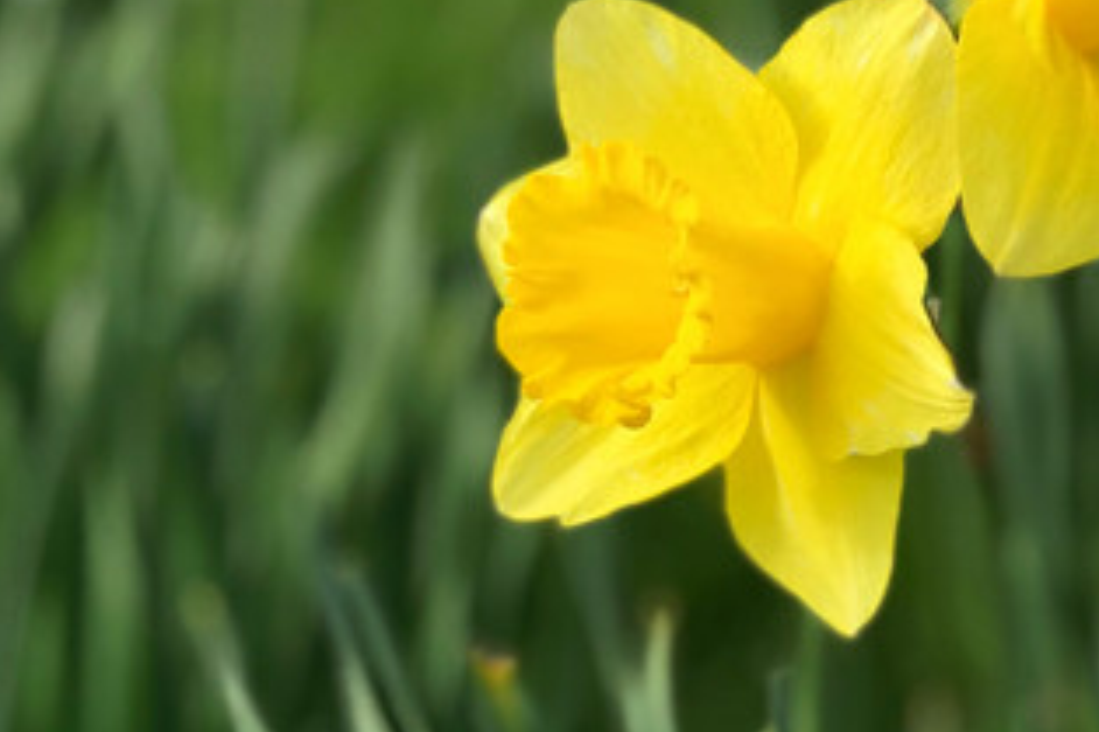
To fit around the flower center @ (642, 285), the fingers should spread 0.039m.
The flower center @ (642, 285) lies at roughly 0.542m from the camera.
